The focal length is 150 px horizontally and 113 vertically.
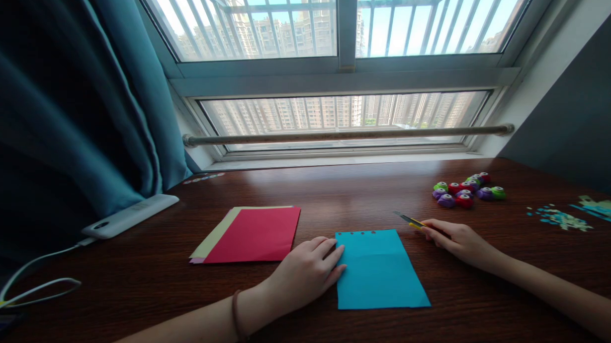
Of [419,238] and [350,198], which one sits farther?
[350,198]

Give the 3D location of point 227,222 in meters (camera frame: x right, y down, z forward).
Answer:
(-0.173, 0.152, 0.386)

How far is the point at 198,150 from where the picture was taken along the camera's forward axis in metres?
0.697

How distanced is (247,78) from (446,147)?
2.837ft

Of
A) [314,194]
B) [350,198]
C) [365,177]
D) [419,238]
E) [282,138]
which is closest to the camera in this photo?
[419,238]

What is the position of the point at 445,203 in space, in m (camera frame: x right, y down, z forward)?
(0.335, 0.103, 0.320)

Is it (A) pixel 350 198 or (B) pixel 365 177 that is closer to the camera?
(A) pixel 350 198

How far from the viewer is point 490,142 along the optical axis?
518 mm

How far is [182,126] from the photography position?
64.5 centimetres

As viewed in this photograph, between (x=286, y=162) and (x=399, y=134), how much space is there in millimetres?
463

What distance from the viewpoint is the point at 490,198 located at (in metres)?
0.311

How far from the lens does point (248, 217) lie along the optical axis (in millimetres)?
390

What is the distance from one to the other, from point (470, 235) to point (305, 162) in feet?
1.816

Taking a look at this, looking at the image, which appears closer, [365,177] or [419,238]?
[419,238]

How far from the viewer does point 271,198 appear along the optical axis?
0.462 metres

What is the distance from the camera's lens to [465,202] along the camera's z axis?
0.997 feet

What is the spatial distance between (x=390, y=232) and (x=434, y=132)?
0.512 m

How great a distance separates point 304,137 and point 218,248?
0.456m

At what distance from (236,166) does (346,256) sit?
0.610 m

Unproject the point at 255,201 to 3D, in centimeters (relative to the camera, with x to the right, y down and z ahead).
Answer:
(-13.5, 11.0, 46.3)

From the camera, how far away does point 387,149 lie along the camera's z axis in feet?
2.279

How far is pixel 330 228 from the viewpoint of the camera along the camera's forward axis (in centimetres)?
32.5

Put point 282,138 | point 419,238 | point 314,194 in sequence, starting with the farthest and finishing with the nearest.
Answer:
1. point 282,138
2. point 314,194
3. point 419,238
